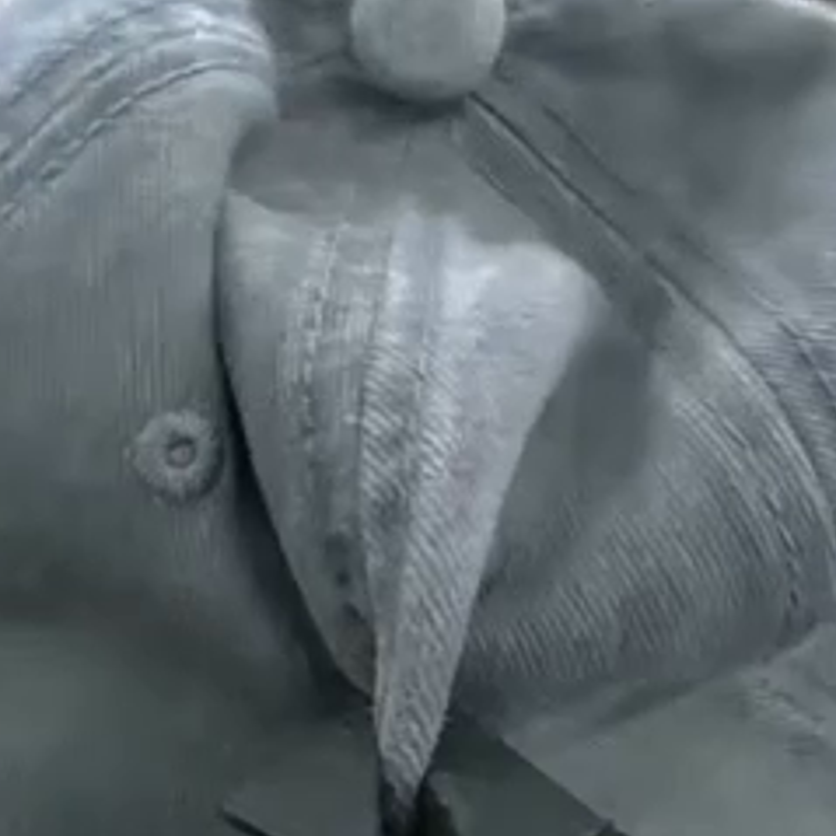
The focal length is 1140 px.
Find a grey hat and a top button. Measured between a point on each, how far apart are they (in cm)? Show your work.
Grey hat: pixel (316, 386), depth ≈ 10.2 cm
Top button: pixel (424, 22), depth ≈ 11.4 cm
Offset across the image ≈ 4.0 cm
Depth offset = 11.4 - 10.2 = 1.2 cm
Distance = √(offset across the image² + depth offset²) = √(4.0² + 1.2²) = 4.2 cm
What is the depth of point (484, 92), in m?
0.118
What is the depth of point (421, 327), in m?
0.105
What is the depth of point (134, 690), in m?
0.111
